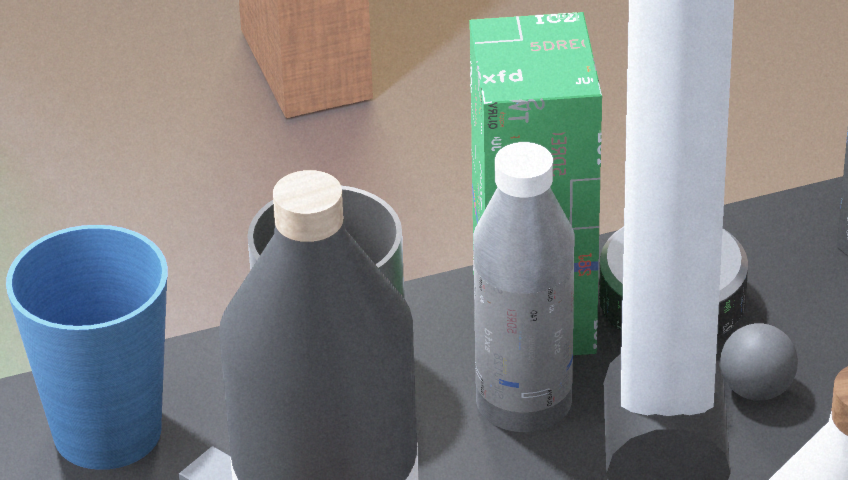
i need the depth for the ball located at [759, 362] Looks like 153cm.
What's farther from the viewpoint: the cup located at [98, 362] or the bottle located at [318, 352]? It would be the cup.
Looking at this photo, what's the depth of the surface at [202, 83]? 330cm from the camera.
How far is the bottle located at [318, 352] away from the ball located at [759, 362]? Around 38cm.
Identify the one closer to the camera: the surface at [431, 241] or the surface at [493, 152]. Going with the surface at [493, 152].
